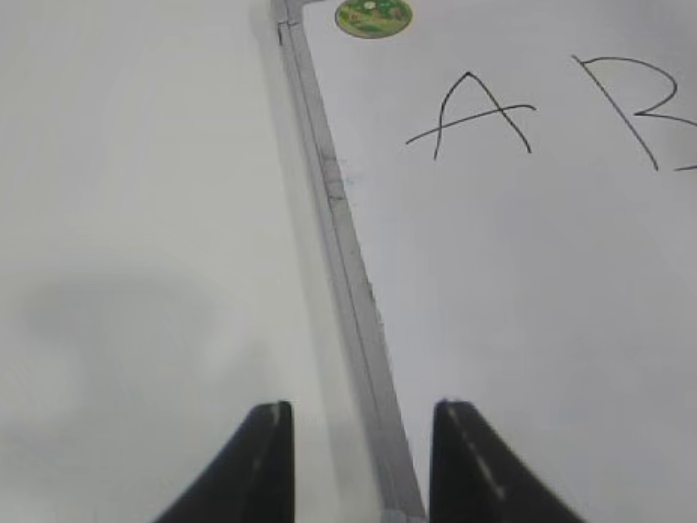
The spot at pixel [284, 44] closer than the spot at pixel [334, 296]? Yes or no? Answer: No
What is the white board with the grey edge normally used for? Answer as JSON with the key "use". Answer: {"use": "writing and drawing on"}
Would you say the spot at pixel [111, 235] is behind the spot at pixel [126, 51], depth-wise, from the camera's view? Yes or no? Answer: No
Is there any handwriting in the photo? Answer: Yes, there are letters drawn in dark lines on the white surface.
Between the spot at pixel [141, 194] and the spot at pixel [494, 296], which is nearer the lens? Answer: spot at pixel [494, 296]
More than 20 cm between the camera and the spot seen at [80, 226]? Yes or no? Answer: Yes
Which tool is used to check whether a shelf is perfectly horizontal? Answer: A spirit level
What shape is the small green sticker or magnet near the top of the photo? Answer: It is an oval.
